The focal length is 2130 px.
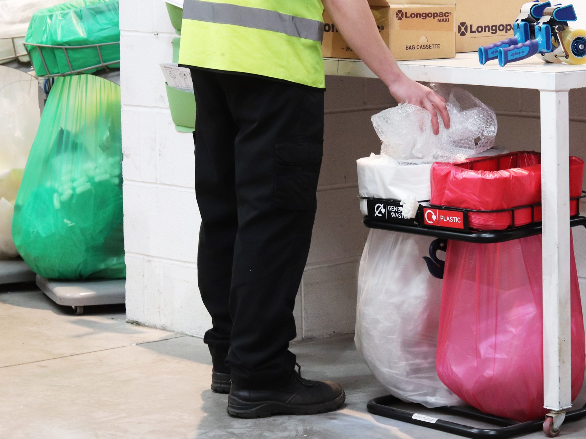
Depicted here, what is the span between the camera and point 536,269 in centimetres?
434

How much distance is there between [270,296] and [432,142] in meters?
0.47

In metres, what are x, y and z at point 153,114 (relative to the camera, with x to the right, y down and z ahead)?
(-0.39, -0.30, 6.00)

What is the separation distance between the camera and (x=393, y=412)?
4.56 metres

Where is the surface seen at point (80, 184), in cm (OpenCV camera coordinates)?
(-65, -11, 653)

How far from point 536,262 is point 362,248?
5.66 feet

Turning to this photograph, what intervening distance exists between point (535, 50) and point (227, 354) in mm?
1070

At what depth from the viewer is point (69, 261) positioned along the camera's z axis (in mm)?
6554

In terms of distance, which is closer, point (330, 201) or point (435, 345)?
point (435, 345)

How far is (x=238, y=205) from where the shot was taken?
4516 millimetres

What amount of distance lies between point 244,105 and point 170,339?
1.67 m

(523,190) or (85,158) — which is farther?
(85,158)

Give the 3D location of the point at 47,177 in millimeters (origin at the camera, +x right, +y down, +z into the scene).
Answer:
(-757, -131, 6585)

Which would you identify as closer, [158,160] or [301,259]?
[301,259]

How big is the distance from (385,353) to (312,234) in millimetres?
857

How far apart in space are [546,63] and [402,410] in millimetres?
827

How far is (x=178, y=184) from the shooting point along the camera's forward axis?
593cm

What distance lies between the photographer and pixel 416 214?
4343 millimetres

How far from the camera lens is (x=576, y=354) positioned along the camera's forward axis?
4422mm

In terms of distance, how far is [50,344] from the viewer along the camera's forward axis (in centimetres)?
579

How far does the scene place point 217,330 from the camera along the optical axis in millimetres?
4871
